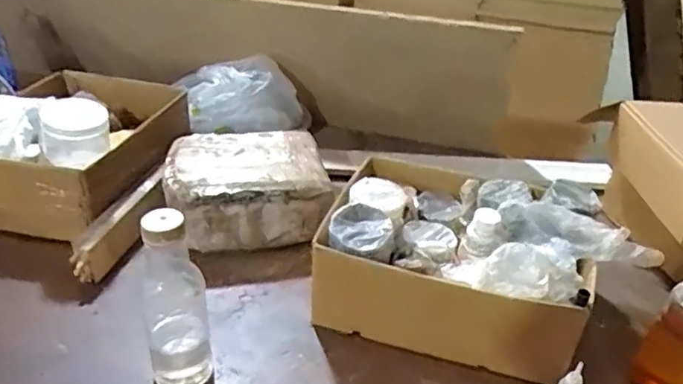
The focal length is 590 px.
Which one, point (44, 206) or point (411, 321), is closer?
point (411, 321)

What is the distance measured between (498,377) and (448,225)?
0.220 meters

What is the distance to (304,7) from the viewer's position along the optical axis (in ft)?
3.434

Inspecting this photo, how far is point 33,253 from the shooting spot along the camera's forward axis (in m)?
0.827

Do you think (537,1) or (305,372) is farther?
(537,1)

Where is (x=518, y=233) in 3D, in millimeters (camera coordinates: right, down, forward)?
(217, 51, 715)

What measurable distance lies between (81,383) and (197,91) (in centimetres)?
56.8

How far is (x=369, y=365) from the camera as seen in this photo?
68.0 cm

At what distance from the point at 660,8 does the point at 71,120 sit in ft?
5.236

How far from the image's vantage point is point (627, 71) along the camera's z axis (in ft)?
7.556

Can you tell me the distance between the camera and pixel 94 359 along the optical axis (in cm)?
67.6

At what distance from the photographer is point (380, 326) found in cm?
70.1

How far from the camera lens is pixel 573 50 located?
4.971 ft

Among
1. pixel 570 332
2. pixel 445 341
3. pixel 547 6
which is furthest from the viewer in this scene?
pixel 547 6

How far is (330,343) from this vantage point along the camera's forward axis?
0.715m

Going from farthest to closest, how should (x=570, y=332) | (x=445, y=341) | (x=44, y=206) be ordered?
(x=44, y=206)
(x=445, y=341)
(x=570, y=332)

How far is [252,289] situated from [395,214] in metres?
0.220

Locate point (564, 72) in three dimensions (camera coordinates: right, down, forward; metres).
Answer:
(0.593, -0.318, 1.549)

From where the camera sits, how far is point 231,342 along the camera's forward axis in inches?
27.64

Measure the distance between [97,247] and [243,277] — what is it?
0.191 metres

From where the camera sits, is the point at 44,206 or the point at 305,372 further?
the point at 44,206

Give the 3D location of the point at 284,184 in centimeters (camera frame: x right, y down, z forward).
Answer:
(-8.1, -1.1, 84.3)

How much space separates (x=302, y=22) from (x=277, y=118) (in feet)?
0.585
